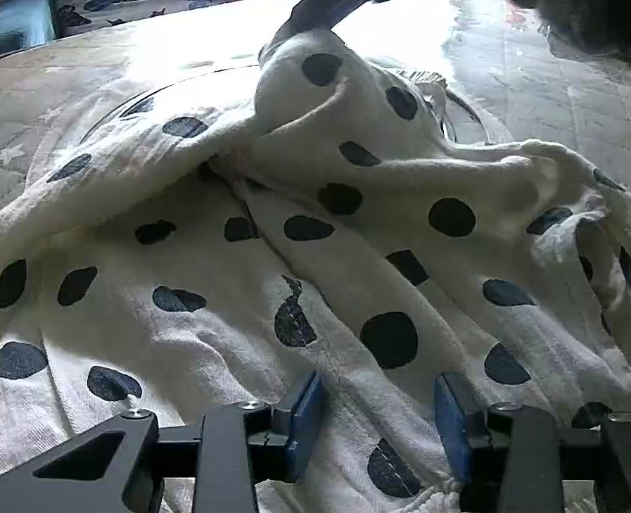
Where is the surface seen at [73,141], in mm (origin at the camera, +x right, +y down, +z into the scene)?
(-163, -76, 318)

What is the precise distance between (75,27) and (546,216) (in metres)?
1.693

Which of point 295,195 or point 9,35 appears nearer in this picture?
point 295,195

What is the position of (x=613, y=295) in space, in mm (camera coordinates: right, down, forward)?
(113, 15, 178)

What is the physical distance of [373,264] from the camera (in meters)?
0.191

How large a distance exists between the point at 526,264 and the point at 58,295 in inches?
7.33

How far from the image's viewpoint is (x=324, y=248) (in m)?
0.201

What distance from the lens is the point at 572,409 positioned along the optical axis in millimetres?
144

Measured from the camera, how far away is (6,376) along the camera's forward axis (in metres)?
0.163

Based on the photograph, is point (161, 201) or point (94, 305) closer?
point (94, 305)

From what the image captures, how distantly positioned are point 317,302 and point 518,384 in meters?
0.075

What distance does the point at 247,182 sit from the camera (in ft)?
0.757

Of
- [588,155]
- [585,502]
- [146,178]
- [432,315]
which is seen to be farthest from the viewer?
[588,155]

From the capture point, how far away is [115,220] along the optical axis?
214 millimetres

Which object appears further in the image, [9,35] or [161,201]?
[9,35]

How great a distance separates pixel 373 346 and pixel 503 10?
608mm

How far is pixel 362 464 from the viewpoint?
0.145 meters

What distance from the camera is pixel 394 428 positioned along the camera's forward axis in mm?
152

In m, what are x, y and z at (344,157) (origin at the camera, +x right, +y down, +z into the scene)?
(0.012, -0.042, 0.222)

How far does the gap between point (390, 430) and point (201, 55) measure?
388 mm

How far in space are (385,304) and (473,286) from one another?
0.113 feet

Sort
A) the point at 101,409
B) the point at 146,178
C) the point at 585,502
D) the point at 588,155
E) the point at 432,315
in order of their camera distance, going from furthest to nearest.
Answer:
the point at 588,155
the point at 146,178
the point at 432,315
the point at 101,409
the point at 585,502

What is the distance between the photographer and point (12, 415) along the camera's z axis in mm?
149
